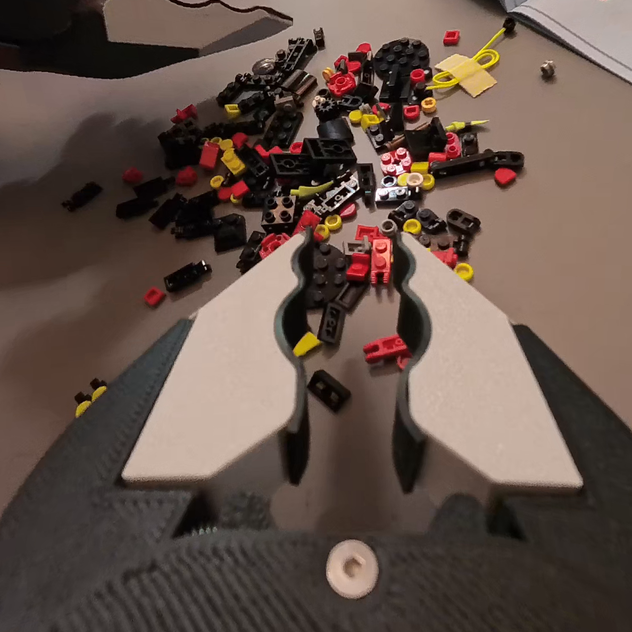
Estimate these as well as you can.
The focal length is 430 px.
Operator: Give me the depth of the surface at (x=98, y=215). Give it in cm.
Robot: The depth is 24.9cm.
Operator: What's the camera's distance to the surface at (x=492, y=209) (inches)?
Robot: Roughly 7.1in from the viewpoint.
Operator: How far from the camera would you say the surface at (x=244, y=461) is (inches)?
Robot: Around 2.7in.
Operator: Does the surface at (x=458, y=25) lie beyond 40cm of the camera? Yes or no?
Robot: No.
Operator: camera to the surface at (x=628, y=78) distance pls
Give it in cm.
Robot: The surface at (x=628, y=78) sits about 18.2cm away.
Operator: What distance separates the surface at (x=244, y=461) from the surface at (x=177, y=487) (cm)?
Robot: 1.0cm
